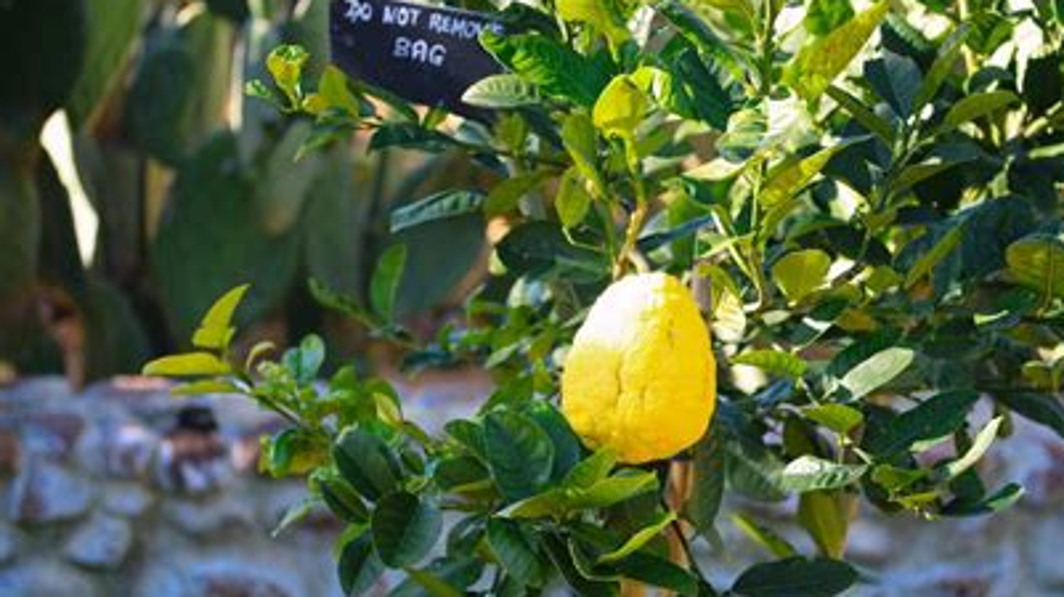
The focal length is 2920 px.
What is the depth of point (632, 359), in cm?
193.9
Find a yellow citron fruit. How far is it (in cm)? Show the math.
Position in the image: (640, 370)
Edges: (630, 463), (654, 274)
Apparent span = √((654 − 630)² + (463 − 274)²) = 191 px
Actual span ≈ 12.7 cm
Distance from the camera = focal length × actual span ÷ apparent span = 2920 × 12.7 ÷ 191 = 194.2 cm
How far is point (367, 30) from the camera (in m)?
2.169
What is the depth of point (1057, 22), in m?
2.214
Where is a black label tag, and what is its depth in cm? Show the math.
Position in the image: (412, 49)
Edges: (330, 25), (500, 72)
Apparent span = √((500 − 330)² + (72 − 25)²) = 176 px
Actual span ≈ 13.1 cm
Distance from the camera = focal length × actual span ÷ apparent span = 2920 × 13.1 ÷ 176 = 217.3 cm
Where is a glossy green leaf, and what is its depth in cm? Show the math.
Position in the image: (794, 579)
Edges: (733, 585), (855, 577)
Apparent span = √((855 − 733)² + (585 − 577)²) = 122 px
Actual span ≈ 9.1 cm
Distance from the camera = focal length × actual span ÷ apparent span = 2920 × 9.1 ÷ 122 = 217.8 cm
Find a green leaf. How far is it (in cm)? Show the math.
Position in the image: (547, 65)
Edges: (481, 35), (600, 91)
Apparent span = √((600 − 481)² + (91 − 35)²) = 132 px
Actual span ≈ 8.9 cm
Distance from the camera = focal length × actual span ÷ apparent span = 2920 × 8.9 ÷ 132 = 196.9 cm
